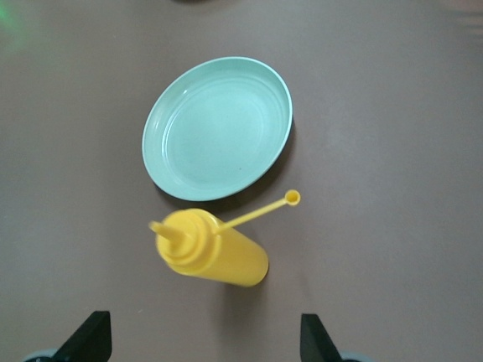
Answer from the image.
Prompt: Distance, please: fingertips to the mint-green plate located at 217,126.
Response: 29.6 cm

Prompt: To aim the TCP right at the yellow squeeze bottle located at 212,253, is that up or down in the image?
Response: up

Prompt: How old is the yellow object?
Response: I can't tell its age from the photo.

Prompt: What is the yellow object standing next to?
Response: A light blue-green plate

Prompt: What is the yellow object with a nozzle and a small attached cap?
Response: A squeeze bottle

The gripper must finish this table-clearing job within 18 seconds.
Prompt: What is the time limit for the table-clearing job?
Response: 18 seconds

